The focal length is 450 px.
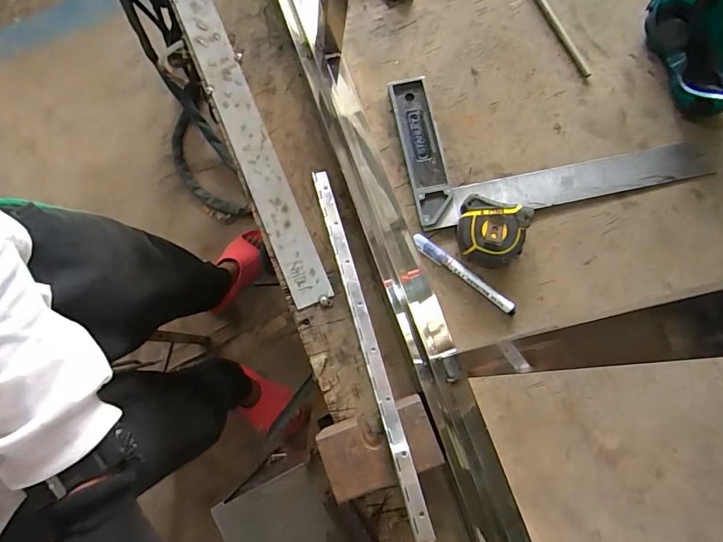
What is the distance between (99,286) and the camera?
0.500m

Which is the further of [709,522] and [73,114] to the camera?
[73,114]

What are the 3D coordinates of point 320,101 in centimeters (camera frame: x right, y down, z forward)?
(-4.9, -20.2, 53.8)

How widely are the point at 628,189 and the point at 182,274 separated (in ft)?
2.068

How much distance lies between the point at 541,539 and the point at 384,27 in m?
0.613

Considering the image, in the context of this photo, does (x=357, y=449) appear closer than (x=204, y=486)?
Yes

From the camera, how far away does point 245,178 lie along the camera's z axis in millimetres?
543

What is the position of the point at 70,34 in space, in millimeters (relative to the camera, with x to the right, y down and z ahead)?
(-939, -762, 1453)

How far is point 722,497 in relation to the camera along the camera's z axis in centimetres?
45.9

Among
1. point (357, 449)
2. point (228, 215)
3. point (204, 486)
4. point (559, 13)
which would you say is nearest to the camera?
point (357, 449)

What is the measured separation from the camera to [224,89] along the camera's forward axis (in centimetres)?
56.1

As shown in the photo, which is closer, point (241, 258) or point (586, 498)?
point (586, 498)

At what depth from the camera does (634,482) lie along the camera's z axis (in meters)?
0.460

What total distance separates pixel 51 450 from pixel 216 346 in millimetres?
987

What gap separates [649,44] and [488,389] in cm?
47.3

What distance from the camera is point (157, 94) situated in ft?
4.399

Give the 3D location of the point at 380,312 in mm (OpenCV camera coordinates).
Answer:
(21, 47, 509)

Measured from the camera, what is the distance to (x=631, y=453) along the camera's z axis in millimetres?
465

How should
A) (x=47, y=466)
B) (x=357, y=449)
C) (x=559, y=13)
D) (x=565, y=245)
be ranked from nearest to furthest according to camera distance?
1. (x=47, y=466)
2. (x=357, y=449)
3. (x=565, y=245)
4. (x=559, y=13)

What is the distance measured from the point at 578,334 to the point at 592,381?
0.051 metres

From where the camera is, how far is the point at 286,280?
20.25 inches

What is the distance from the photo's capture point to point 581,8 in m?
0.582

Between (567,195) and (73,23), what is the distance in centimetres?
167.9
